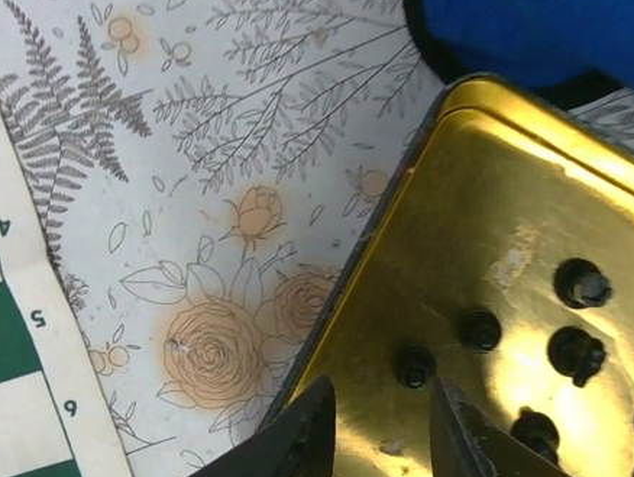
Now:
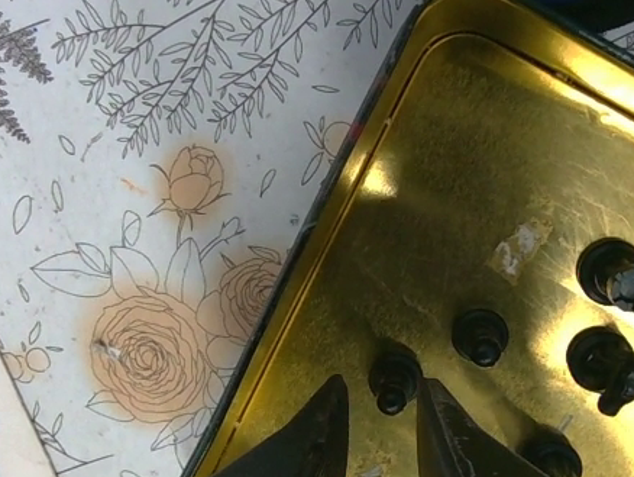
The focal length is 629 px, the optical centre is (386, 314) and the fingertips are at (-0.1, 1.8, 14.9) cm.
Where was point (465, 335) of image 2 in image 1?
[469, 331]
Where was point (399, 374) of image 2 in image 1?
[418, 360]
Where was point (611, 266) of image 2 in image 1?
[578, 276]
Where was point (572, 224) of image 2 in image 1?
[548, 248]
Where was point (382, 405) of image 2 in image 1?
[407, 381]
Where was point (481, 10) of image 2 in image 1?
[483, 94]
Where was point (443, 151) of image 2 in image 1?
[452, 193]
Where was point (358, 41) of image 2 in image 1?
[389, 112]
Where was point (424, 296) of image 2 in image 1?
[437, 303]
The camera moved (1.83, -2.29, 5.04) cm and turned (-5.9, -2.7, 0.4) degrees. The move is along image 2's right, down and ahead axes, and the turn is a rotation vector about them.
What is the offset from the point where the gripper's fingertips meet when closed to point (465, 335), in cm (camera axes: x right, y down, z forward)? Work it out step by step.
In image 1: (469, 331)
Lens distortion: small
Without the rotation = (469, 331) rotated by (5.9, 2.7, -0.4) degrees = (500, 265)
Disparity in y = 265 - 335 = -70 px
Pixels from centre = 265 - 314 = -49 px
Depth = (focal length * move down - pixels from centre * move ahead) / disparity = (629 * (-2.29) - (-49) * 5.04) / (-70) = (-1440.41 - (-246.96)) / (-70) = -1193.45 / (-70) = 17.0 cm
Right of the camera = (x - centre x) * depth / focal length = (465 - 386) * 17.0 / 629 = 2.1 cm
Down from the camera = (y - centre y) * depth / focal length = (335 - 314) * 17.0 / 629 = 0.6 cm
Offset = (right, down, depth) - fingertips = (2.1, 0.6, 17.0) - (-0.1, 1.8, 14.9) = (2.2, -1.2, 2.1) cm
Between the fingers? no
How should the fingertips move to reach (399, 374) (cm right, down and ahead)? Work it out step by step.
In image 1: (418, 360)
Lens distortion: small
Without the rotation = (418, 360) rotated by (5.9, 2.7, -0.4) degrees = (448, 295)
Disparity in y = 295 - 374 = -79 px
Pixels from centre = 295 - 314 = -19 px
Depth = (focal length * move down - pixels from centre * move ahead) / disparity = (629 * (-2.29) - (-19) * 5.04) / (-79) = (-1440.41 - (-95.76)) / (-79) = -1344.65 / (-79) = 17.0 cm
Right of the camera = (x - centre x) * depth / focal length = (399 - 386) * 17.0 / 629 = 0.4 cm
Down from the camera = (y - centre y) * depth / focal length = (374 - 314) * 17.0 / 629 = 1.6 cm
Offset = (right, down, depth) - fingertips = (0.4, 1.6, 17.0) - (-0.1, 1.8, 14.9) = (0.5, -0.2, 2.1) cm
Between the fingers? maybe
